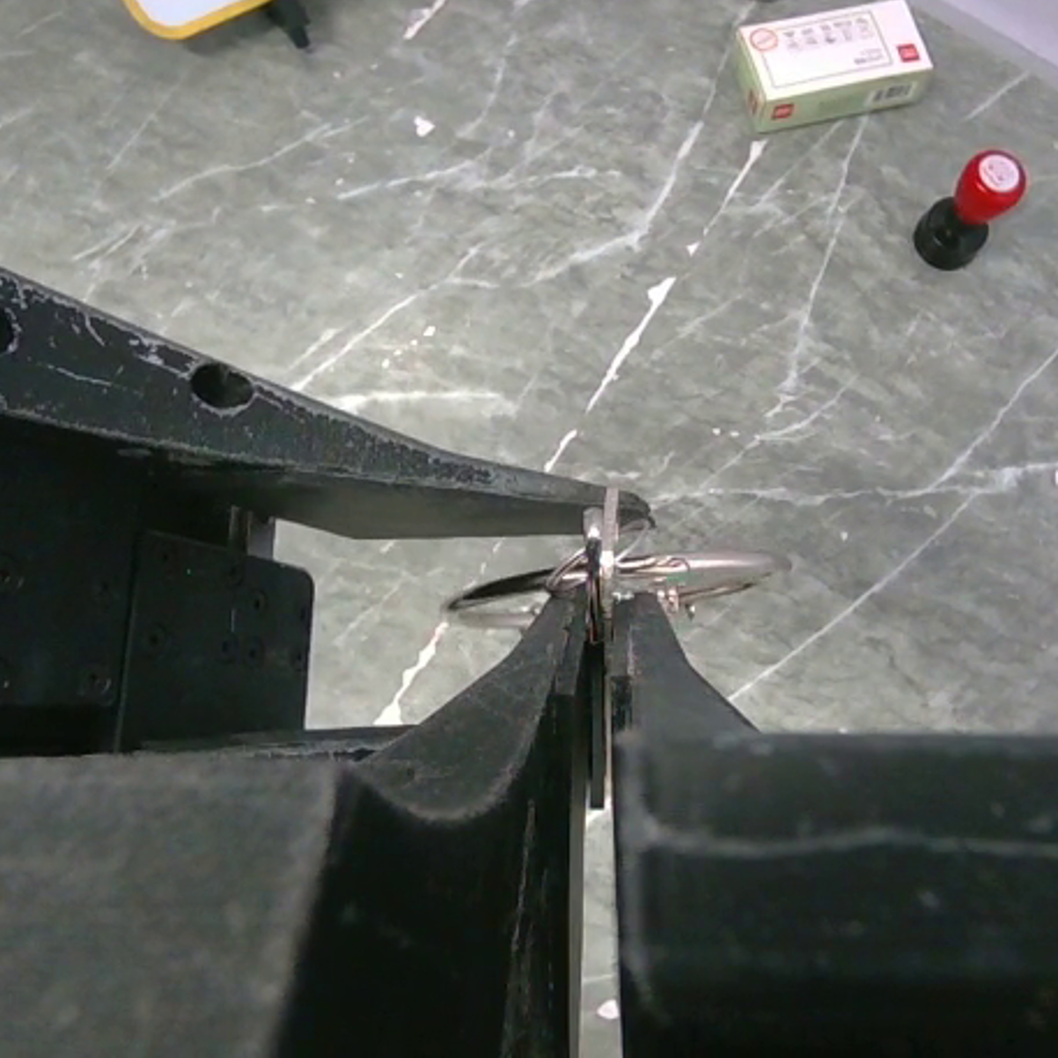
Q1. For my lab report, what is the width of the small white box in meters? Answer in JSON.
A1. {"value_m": 0.061}

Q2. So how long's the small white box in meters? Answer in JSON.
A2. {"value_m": 0.116}

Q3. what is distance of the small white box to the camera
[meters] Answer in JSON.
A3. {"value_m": 0.555}

